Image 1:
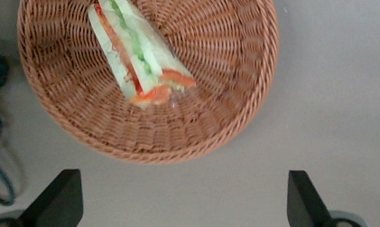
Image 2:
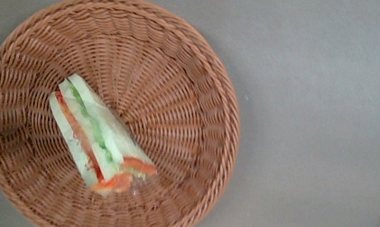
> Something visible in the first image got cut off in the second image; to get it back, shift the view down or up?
Down.
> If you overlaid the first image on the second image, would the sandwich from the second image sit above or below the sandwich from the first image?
Below.
